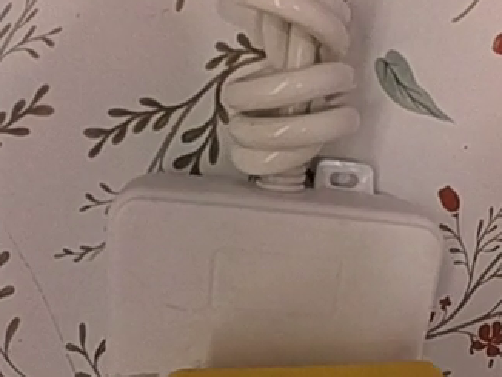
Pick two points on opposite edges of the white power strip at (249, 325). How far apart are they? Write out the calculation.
Physical size: about 7.9 cm
Opposite edges: (109, 329), (427, 320)
Size in pixels = sqrt((427 - 109)^2 + (329 - 320)^2) = 318 px
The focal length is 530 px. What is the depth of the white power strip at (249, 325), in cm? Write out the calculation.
Depth = focal length * physical size / size in pixels = 530 * 7.9 / 318 = 13.2 cm
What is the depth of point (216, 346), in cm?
12.4
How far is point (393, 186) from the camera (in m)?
0.14
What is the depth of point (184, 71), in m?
0.13
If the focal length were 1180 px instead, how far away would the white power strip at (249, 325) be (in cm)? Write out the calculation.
Depth = focal length * physical size / size in pixels = 1180 * 7.9 / 318 = 29.3 cm
